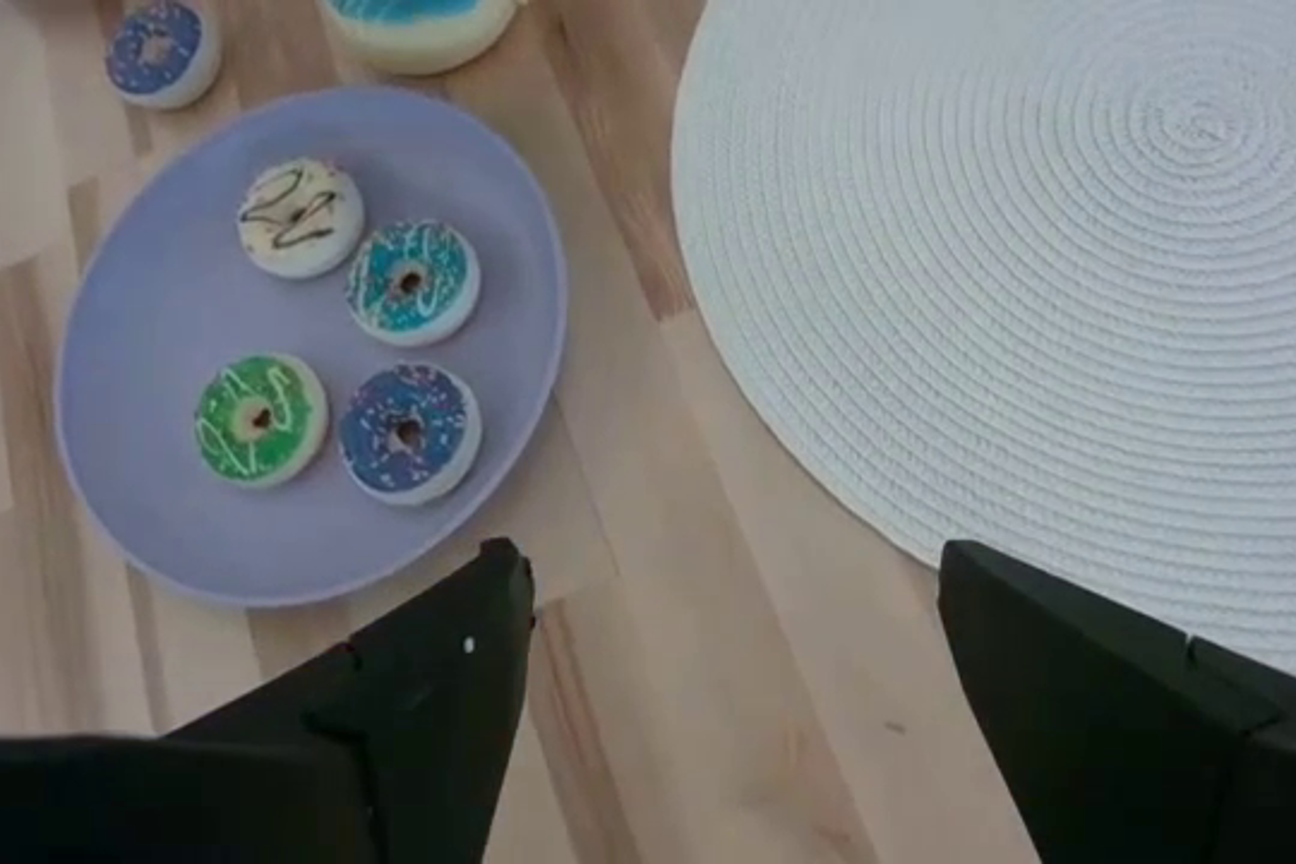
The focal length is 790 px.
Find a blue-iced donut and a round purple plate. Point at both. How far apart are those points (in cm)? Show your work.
Blue-iced donut: pixel (409, 433), depth ≈ 26.7 cm
Round purple plate: pixel (178, 310), depth ≈ 30.6 cm
Gap across the image ≈ 11.5 cm
Depth gap = 30.6 − 26.7 = 3.9 cm
Straight-line distance = √(gap across the image² + depth gap²) = √(11.5² + 3.9²) = 12.1 cm
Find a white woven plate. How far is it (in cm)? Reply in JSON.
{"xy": [1054, 214], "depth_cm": 26.9}
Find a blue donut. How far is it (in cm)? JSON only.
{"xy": [152, 49], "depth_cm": 33.6}
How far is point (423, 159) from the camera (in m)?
0.305
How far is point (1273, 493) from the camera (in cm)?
23.6
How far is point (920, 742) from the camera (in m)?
0.234
